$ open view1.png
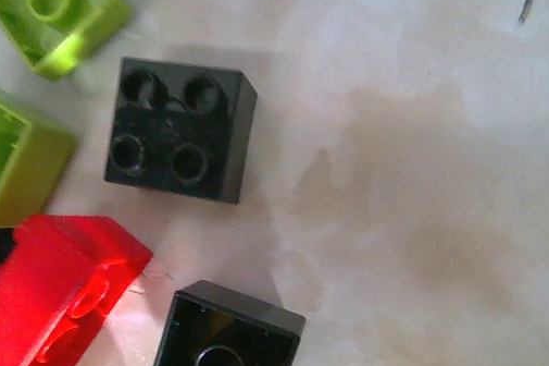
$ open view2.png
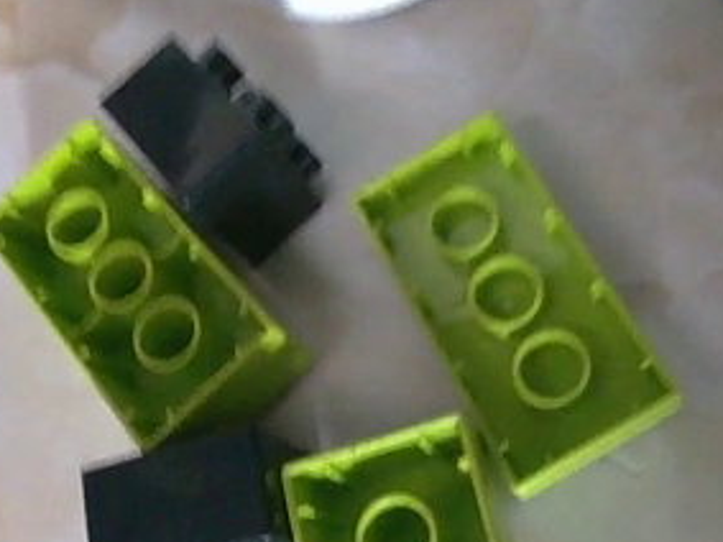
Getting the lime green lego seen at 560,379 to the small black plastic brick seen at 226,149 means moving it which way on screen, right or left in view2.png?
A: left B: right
A
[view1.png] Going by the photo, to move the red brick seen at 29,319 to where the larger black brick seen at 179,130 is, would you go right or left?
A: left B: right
B
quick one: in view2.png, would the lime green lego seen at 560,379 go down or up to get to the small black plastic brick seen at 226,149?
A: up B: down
A
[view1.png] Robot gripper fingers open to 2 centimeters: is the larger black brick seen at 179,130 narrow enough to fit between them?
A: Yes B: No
B
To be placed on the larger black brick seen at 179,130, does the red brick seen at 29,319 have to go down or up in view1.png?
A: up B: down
A
